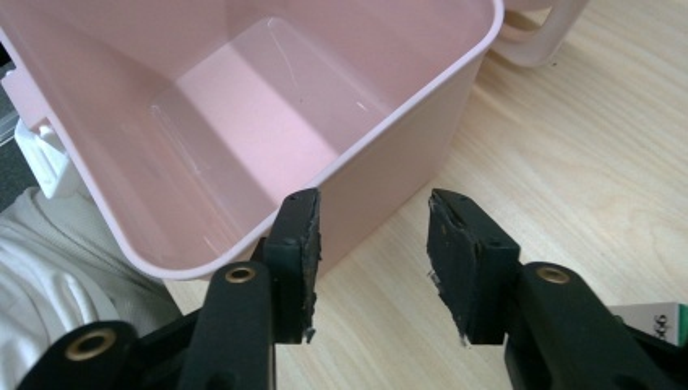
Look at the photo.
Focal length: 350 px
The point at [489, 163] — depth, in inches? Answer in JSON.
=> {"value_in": 9.4}
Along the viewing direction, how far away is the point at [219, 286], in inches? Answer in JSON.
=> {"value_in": 2.6}
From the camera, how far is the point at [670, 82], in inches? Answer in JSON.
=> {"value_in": 9.5}
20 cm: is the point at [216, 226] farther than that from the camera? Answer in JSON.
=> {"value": true}
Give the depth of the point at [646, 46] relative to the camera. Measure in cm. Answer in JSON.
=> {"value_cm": 25.4}
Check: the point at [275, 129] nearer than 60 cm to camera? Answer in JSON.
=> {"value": true}
